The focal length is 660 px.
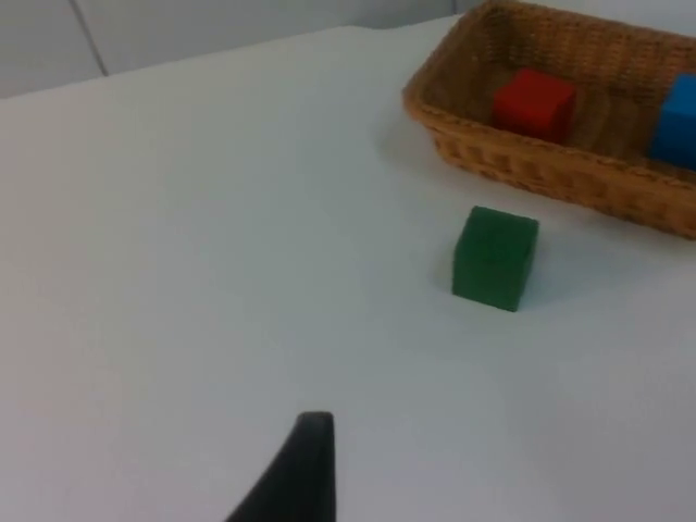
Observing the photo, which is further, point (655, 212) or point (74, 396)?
point (655, 212)

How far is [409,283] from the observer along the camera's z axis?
50.5 cm

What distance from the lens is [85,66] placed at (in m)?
0.704

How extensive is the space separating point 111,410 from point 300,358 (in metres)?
0.131

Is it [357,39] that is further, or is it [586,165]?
[357,39]

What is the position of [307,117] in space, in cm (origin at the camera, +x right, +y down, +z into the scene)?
(-4.4, -15.0, 64.6)

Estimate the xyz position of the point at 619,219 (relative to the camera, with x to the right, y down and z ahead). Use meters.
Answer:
(0.211, -0.043, 0.531)

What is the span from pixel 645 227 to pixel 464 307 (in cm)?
16.2

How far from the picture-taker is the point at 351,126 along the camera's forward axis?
0.632 metres

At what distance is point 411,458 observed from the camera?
1.366ft

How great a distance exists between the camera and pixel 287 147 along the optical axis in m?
0.620

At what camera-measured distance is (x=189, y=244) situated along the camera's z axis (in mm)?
549

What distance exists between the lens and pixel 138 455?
1.413 feet

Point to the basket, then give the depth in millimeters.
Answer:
[543, 175], 525 millimeters

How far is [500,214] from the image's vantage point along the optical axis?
477 millimetres

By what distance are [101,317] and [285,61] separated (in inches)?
13.75

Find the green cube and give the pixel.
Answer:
(496, 257)

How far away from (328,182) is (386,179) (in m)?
0.051
